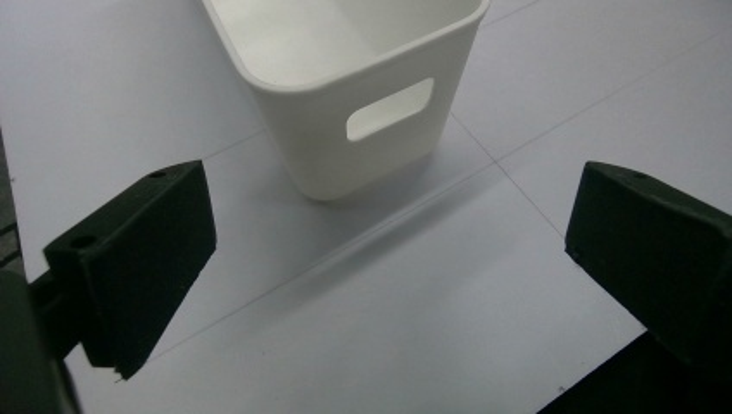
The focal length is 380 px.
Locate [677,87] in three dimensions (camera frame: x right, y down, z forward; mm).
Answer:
(196, -76, 233)

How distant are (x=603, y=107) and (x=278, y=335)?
22.9 cm

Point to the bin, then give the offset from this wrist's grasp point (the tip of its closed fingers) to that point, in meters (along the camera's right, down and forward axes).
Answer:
(363,85), offset (-0.006, -0.038, 0.024)

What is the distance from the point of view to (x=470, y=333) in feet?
0.575

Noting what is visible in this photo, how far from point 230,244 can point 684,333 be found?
185 mm

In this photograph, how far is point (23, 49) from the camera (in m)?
0.271

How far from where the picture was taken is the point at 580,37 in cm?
25.4

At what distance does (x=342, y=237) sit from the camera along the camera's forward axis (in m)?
0.199

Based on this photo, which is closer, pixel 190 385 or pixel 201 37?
pixel 190 385

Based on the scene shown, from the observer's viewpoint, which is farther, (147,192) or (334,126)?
(334,126)

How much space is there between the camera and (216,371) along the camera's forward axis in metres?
0.171

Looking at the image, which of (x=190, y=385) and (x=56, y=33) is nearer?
(x=190, y=385)

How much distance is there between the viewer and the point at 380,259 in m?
0.193

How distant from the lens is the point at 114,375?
0.172m

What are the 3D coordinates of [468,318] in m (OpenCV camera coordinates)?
(0.049, 0.053, 0.178)

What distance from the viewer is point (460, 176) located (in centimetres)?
21.2

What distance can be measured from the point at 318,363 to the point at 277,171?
0.108m

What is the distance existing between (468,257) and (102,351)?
0.161 meters
